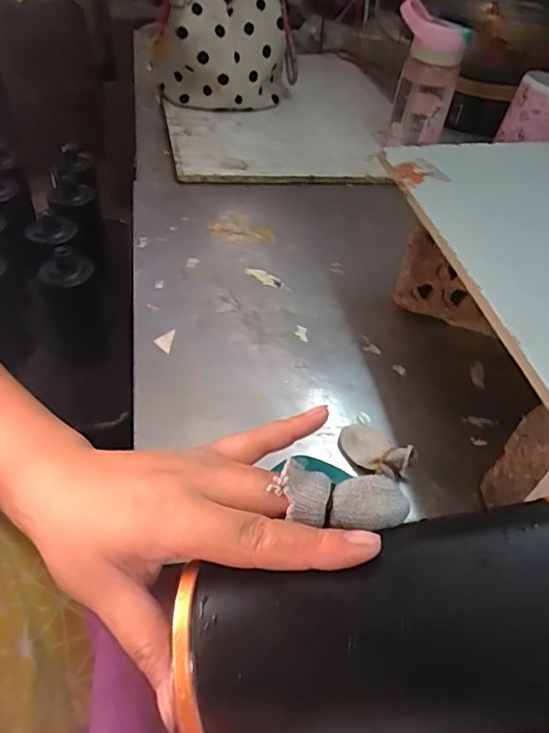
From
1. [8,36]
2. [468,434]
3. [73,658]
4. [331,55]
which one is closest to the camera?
[73,658]

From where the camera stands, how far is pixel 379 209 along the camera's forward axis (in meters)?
0.656

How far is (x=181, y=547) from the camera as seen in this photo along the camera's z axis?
0.748 feet

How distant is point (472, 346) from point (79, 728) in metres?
0.423

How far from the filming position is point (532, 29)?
0.644m

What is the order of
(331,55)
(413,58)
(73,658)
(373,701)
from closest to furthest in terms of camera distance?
(373,701) < (73,658) < (413,58) < (331,55)

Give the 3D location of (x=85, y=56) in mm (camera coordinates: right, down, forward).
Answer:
(-508, -834, 1441)

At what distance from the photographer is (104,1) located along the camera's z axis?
135.7cm

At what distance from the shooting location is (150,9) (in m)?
1.220

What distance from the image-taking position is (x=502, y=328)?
0.339 m

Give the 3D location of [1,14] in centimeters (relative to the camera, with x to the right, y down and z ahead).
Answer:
(-77.8, -100.2, 151.4)

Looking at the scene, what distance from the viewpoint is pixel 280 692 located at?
0.220m

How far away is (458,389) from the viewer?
46.2cm

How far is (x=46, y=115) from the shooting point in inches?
59.82

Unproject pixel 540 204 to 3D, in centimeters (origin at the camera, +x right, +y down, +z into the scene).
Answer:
(20.9, -12.8, 43.4)

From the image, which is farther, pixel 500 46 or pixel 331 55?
pixel 331 55

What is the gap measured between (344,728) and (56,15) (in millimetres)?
1775

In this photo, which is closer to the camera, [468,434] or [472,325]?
[468,434]

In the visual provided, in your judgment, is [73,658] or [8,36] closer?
[73,658]

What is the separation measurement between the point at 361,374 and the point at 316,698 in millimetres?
283

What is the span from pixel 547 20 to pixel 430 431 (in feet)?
1.779

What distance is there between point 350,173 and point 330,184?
31 millimetres

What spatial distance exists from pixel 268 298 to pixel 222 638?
13.88 inches
